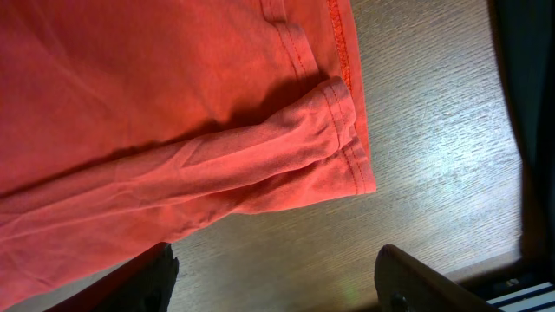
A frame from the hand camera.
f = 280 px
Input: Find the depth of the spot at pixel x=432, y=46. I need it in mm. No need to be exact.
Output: 196 mm
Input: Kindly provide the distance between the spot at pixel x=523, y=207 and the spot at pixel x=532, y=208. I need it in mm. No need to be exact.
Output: 8 mm
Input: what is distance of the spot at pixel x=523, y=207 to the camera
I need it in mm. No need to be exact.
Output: 242 mm
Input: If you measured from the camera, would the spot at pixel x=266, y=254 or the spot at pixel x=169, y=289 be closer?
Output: the spot at pixel x=169, y=289
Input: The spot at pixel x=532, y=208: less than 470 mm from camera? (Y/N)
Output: Y
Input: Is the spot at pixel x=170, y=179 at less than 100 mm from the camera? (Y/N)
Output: N
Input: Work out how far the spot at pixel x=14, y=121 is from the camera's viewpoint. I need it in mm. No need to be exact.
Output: 220 mm
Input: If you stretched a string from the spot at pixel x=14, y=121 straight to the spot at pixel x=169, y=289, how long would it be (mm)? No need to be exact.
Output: 224 mm
